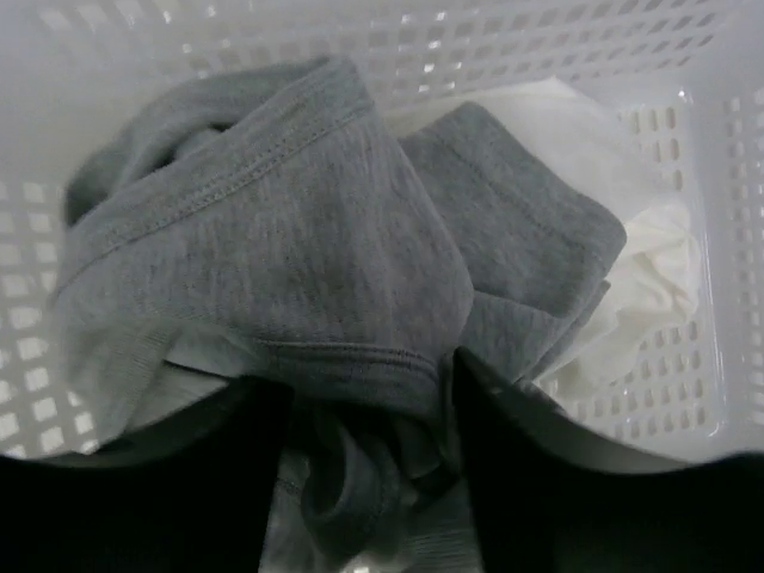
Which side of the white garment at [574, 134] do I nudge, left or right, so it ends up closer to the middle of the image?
right
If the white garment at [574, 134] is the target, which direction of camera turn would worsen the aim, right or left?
left
